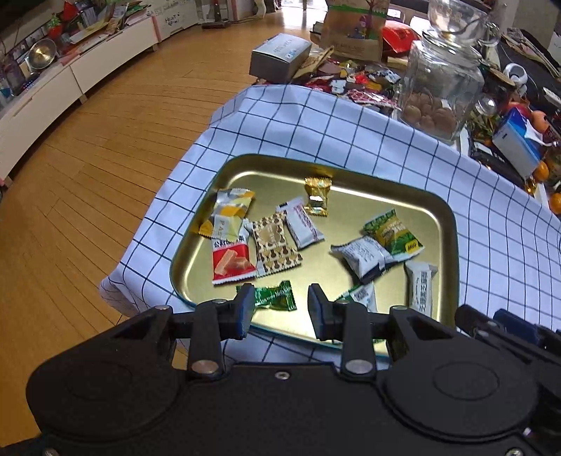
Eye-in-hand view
In this image, is the spot at (337, 146) over 14 cm away from the camera?

yes

How far back from the lens is the spot at (292, 336)? (in cm)

It's about 23.2 cm away.

Find the depth of the spot at (453, 167). (in cm)

I'd estimate 32.5 cm.

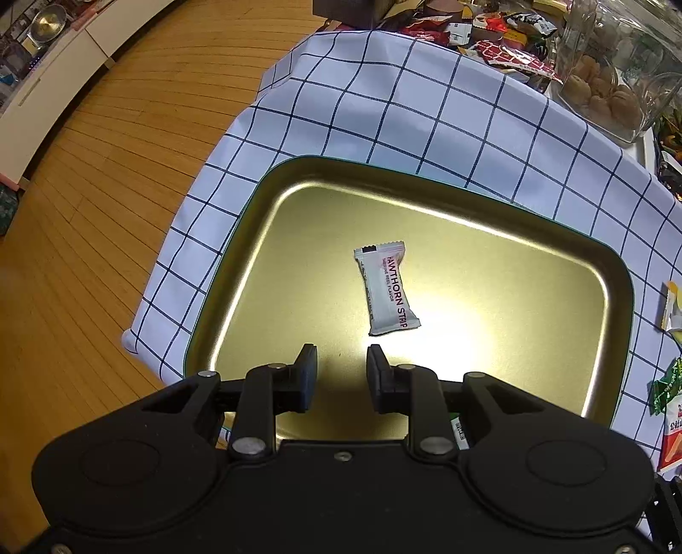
In this image, is the spot at (257, 222) over 11 cm away from the camera?

yes

How far back from the lens is the spot at (241, 526)? (in cm)

It's about 3.8 cm away.

Find the depth of the spot at (208, 413). (in cm)

I'd estimate 7.7 cm.

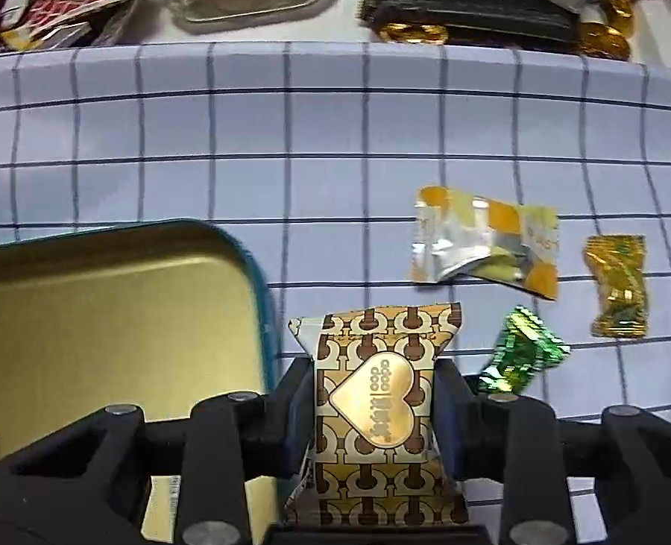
In this image, is the spot at (564, 298) over 12 cm away from the camera?

yes

How far back from the lens is the spot at (366, 0)? (in cm)

It's about 31.4 cm away.

Find the depth of the spot at (495, 381). (in cm)

I'd estimate 23.3 cm.

